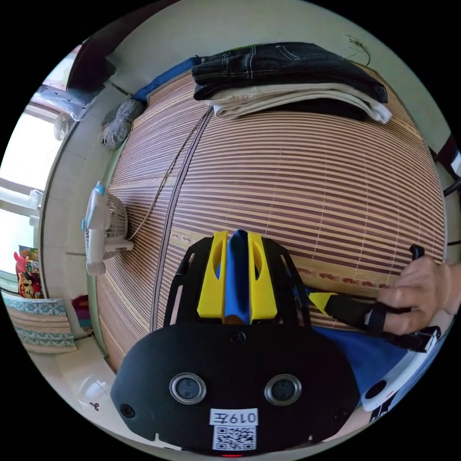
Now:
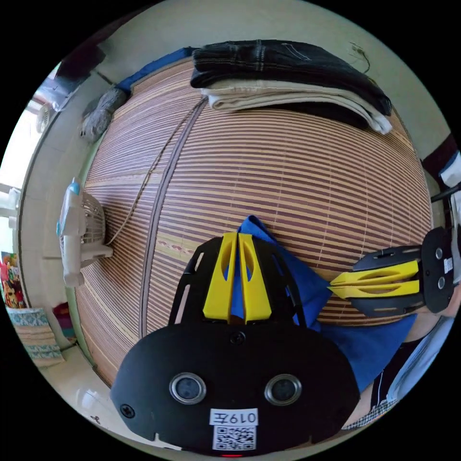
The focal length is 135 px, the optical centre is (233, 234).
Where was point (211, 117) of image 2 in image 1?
[217, 124]
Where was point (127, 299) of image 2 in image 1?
[143, 288]
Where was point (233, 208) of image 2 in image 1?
[233, 203]
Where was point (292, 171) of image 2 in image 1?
[287, 167]
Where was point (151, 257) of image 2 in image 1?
[165, 249]
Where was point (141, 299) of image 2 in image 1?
[155, 287]
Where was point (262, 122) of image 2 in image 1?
[261, 124]
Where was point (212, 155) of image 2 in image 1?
[218, 159]
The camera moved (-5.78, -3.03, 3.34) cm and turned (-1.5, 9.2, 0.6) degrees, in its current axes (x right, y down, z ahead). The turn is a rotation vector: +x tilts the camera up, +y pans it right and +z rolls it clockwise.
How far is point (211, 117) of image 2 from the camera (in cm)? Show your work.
Match in image 1: (217, 124)
Lens distortion: too large to triangulate
Depth by eye ≈ 37.3 cm
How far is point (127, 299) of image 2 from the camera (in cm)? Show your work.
Match in image 1: (143, 288)
Lens distortion: too large to triangulate
Depth by eye ≈ 41.2 cm
